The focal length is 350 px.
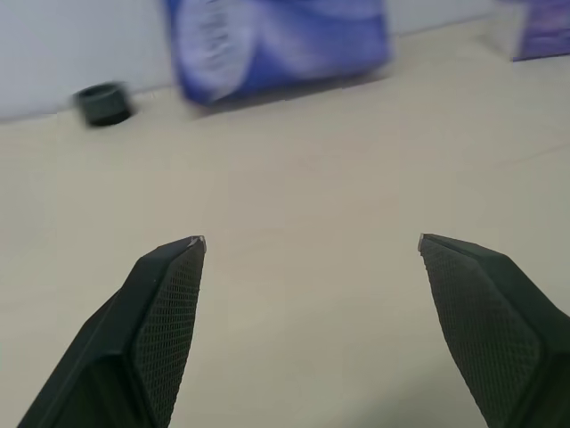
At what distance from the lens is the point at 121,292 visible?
68 mm

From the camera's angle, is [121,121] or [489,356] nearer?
[489,356]

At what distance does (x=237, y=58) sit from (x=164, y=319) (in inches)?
14.77

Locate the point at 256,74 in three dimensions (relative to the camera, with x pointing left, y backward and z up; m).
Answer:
(0.035, -0.394, 0.158)

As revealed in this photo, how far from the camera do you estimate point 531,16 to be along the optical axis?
40.4 cm

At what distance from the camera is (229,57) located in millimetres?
387

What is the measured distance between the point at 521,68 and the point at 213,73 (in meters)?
0.345

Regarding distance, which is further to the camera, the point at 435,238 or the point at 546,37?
the point at 546,37

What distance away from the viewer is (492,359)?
0.228ft

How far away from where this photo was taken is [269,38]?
388 mm

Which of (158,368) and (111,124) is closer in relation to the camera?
(158,368)

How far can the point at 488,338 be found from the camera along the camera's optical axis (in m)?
0.071

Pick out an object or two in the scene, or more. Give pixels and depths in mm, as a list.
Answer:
- purple tissue pack (276,40): 389 mm

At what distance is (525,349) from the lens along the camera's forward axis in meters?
0.061

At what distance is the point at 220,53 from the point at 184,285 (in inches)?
14.29

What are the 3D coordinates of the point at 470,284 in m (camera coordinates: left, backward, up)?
(-0.040, -0.076, -0.015)

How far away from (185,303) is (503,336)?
0.068 m

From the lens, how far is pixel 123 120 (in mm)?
442
